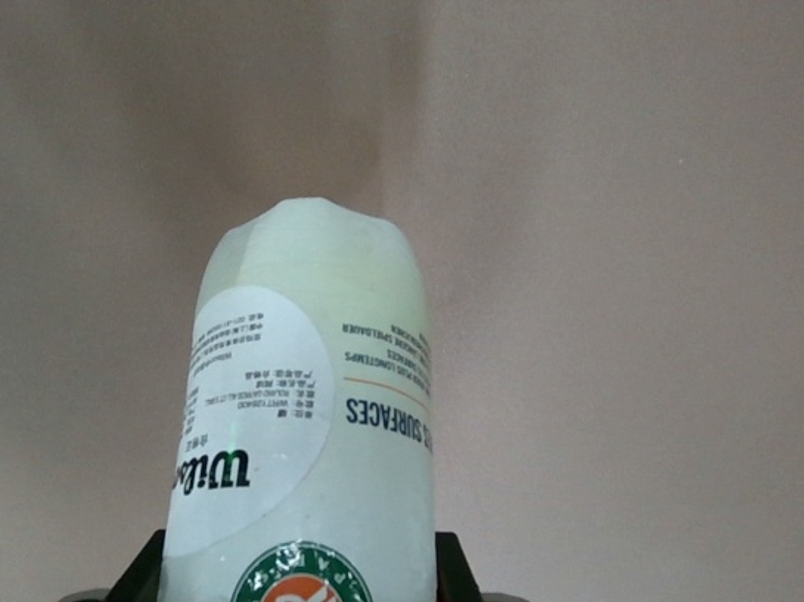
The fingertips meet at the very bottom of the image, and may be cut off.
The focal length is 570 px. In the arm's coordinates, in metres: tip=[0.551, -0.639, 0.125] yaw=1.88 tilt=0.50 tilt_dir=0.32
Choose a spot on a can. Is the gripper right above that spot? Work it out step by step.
Can: at (304, 517)
Going straight down, the gripper lands at: (316, 338)
Gap right in the picture ~ 0.004 m
Gap up in the picture ~ 0.052 m, ignoring height (the point only appears below the landing spot because of the viewpoint)
Picture right, in the arm's axes = (cos(yaw), sin(yaw)) = (cos(1.88), sin(1.88)) = (-0.304, 0.953)
Picture up, in the arm's axes = (-sin(yaw), cos(yaw)) = (-0.953, -0.304)
Move = gap right * picture right + gap up * picture up = 0.004 * (-0.304, 0.953) + 0.052 * (-0.953, -0.304) = (-0.051, -0.012) m
New position = tip + move = (0.551, -0.639) + (-0.051, -0.012) = (0.500, -0.651) m
Length of the move = sqrt((-0.051)**2 + (-0.012)**2) = 0.052 m
Lined up (within 0.02 m)? 0.052 >= 0.02, so no
